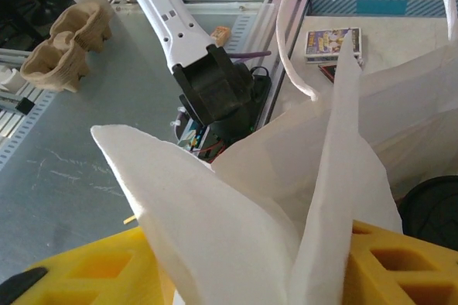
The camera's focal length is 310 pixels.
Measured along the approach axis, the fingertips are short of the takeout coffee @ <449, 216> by 9.6cm.
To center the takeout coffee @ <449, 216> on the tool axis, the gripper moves 14.5cm right and 8.4cm down.
